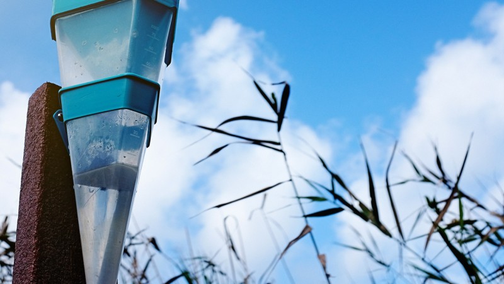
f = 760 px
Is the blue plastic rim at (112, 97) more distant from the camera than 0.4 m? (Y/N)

Y

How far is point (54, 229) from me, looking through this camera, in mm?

approximately 550 mm

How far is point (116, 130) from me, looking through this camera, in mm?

approximately 530 mm

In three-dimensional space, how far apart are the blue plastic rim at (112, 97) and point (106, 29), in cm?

approximately 5 cm

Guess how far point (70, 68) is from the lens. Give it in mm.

approximately 552 mm

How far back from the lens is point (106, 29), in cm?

approximately 55 cm

